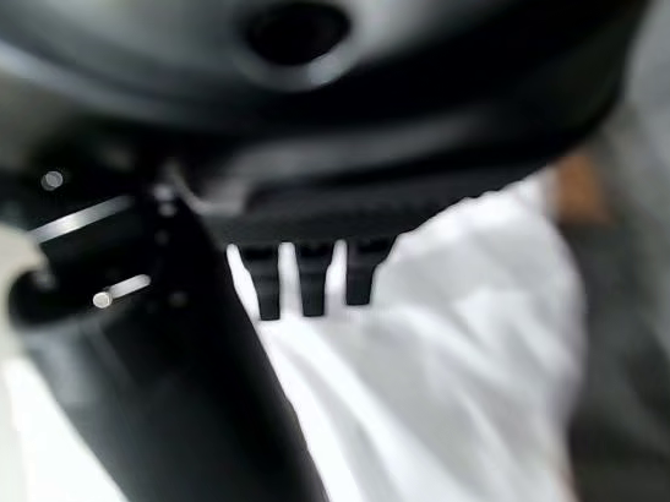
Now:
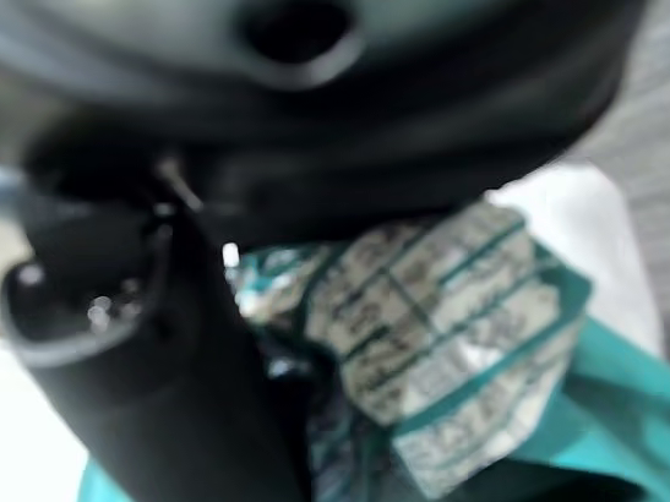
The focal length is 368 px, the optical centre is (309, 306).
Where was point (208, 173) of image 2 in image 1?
on the gripper
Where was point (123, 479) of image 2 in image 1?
on the gripper
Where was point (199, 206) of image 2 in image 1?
on the gripper
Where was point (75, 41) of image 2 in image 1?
on the gripper
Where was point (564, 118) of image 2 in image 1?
on the gripper
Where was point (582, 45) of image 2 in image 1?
on the gripper
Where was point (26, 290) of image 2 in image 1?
on the gripper
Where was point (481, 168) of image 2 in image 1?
on the gripper
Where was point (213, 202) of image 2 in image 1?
on the gripper
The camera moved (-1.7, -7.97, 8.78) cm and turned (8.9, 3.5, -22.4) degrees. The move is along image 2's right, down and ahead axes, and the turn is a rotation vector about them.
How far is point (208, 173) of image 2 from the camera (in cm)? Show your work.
Same point in image 1: it moves with the camera, so can't triangulate
Depth: about 5.7 cm
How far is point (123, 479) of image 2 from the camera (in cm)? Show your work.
Same point in image 1: it moves with the camera, so can't triangulate
Depth: about 8.1 cm
